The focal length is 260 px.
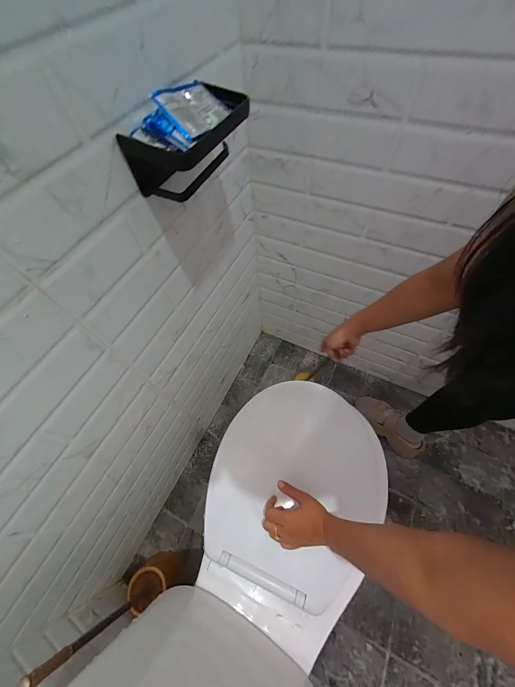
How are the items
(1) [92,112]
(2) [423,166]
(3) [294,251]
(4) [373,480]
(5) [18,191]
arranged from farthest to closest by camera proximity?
(3) [294,251]
(4) [373,480]
(2) [423,166]
(1) [92,112]
(5) [18,191]

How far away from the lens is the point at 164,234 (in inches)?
17.49

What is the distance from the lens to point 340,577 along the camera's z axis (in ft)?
1.556

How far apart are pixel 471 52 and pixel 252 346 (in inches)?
39.40

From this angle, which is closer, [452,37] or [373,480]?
[452,37]

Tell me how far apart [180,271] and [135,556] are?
0.946 meters

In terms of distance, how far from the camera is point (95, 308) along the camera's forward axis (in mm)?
374

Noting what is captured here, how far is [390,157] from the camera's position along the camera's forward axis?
0.465 meters

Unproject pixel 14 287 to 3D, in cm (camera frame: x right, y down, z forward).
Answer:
(-26.0, -6.0, 27.6)

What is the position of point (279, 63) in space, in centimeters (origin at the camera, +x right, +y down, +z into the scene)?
(3.8, -48.8, 44.9)

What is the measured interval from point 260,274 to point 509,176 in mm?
638

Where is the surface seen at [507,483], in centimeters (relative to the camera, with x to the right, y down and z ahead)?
(87.8, 49.2, 90.3)

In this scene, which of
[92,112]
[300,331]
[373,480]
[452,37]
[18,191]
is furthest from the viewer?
[300,331]

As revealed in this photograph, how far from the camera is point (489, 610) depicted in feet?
0.664

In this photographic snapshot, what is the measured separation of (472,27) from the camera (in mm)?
323

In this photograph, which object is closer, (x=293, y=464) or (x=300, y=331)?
(x=293, y=464)

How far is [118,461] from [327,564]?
47.3 cm

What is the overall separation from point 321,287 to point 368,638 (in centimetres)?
104.9

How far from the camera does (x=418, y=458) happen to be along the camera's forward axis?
94.8 centimetres

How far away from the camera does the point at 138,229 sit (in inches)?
15.58

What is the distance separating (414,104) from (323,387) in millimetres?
555

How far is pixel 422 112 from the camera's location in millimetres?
405

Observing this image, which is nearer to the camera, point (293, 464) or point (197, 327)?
point (293, 464)
